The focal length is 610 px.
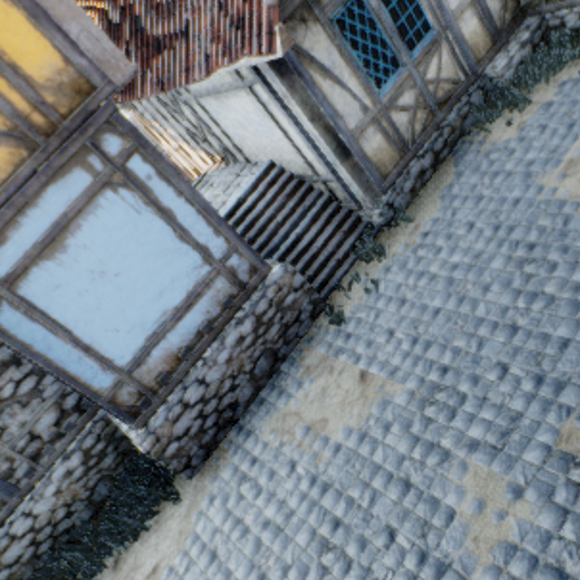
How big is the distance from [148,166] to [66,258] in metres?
1.55

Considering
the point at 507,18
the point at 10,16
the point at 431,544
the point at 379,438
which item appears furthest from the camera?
the point at 507,18

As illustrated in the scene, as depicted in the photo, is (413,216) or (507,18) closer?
(413,216)

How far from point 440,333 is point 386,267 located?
2.02 metres

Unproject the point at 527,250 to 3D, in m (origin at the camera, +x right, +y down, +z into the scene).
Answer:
(3.04, -0.49, 7.58)

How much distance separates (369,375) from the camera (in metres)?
7.95

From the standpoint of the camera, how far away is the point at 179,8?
9.72 m

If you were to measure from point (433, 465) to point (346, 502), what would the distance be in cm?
113

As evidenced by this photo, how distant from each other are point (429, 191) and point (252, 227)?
9.84 ft

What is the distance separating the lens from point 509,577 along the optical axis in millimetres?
4881

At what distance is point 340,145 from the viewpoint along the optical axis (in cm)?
958

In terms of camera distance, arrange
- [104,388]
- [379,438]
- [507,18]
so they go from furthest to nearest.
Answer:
[507,18]
[104,388]
[379,438]

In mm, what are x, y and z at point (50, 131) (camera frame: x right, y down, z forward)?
(-2671, -1749, 7943)

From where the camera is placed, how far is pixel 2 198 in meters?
7.72

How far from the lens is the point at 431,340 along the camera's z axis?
762 cm

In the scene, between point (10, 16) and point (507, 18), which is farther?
point (507, 18)

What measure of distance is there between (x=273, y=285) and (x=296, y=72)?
9.62 ft

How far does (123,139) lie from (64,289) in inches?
77.8

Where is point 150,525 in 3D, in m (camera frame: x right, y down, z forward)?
(-1.95, 3.41, 8.83)

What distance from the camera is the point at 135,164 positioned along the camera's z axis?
27.4ft

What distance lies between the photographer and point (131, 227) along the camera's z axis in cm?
843

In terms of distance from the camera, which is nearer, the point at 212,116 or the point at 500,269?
the point at 500,269

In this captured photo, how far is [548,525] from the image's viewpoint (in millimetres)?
4968
